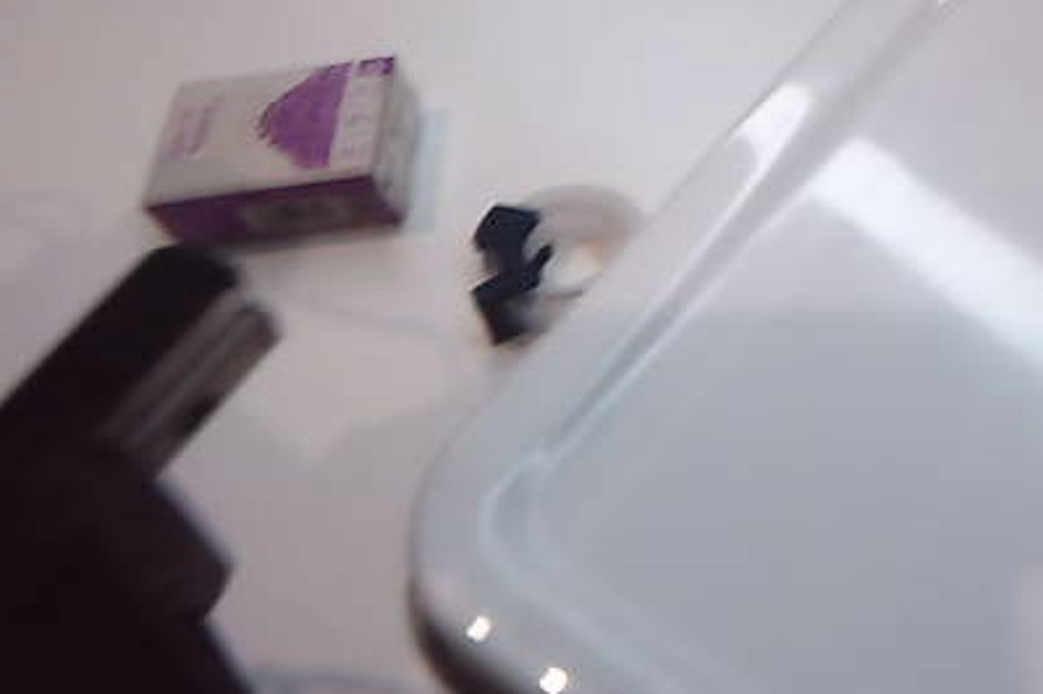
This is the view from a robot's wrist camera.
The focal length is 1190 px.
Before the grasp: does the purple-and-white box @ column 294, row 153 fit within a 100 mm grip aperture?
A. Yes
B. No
A. Yes
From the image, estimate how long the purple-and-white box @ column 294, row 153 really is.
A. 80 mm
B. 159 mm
A. 80 mm
